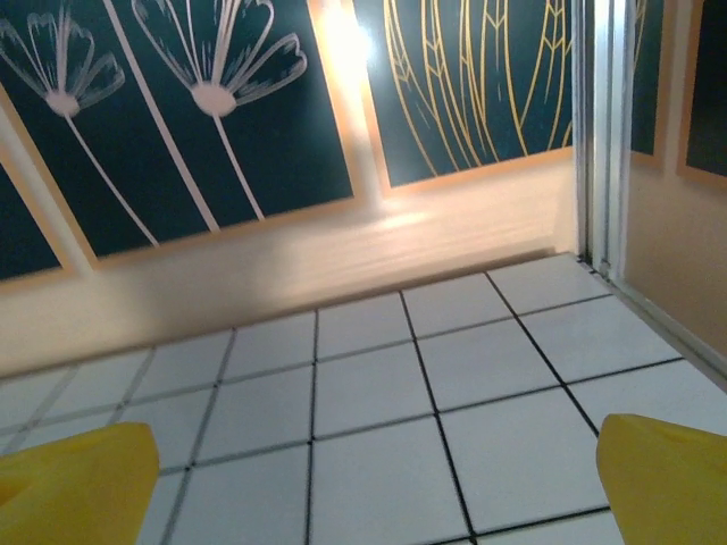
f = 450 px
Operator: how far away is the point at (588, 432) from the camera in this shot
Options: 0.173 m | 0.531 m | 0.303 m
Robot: 0.303 m
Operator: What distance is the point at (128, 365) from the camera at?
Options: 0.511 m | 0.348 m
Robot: 0.511 m
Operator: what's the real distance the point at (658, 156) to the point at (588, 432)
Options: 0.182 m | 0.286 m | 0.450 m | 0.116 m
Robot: 0.286 m
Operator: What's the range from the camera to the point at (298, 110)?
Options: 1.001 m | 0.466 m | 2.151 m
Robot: 0.466 m
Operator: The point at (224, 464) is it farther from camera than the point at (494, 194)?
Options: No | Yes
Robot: No
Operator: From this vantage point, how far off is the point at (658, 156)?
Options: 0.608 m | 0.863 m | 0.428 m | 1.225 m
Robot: 0.428 m
